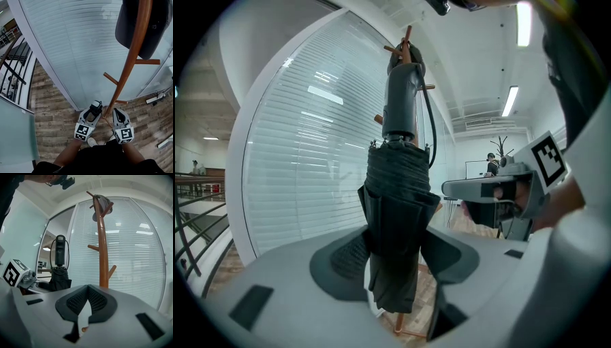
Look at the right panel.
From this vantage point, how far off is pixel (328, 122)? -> 0.298 m
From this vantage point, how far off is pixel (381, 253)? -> 0.087 m
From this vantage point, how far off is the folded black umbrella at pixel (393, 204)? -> 0.079 m
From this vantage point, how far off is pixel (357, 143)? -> 0.397 m
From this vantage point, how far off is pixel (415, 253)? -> 0.091 m
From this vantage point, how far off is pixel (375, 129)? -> 0.473 m
